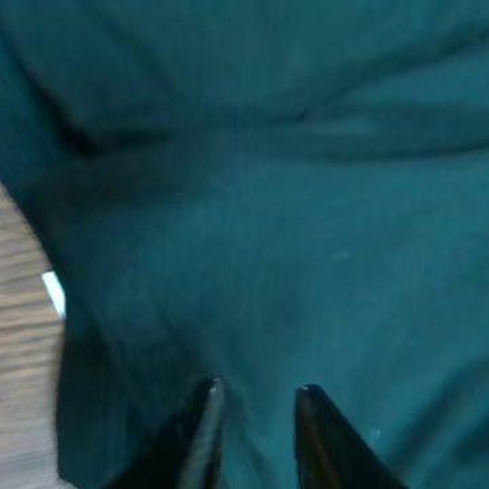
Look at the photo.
what's the in-plane offset to the garment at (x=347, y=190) from the tool tip's line
Measure in mm. A rough figure will do.
Right 37 millimetres, up 10 millimetres.
how far ahead of the gripper tips is the garment along its axis
Measure in mm. A rough figure will do.
Approx. 109 millimetres.
